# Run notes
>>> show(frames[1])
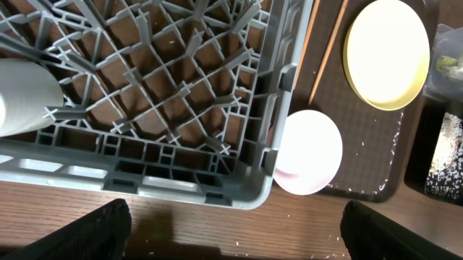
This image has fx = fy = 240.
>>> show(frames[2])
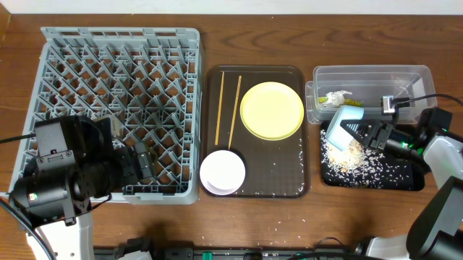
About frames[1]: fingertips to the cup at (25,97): 22.2 cm.
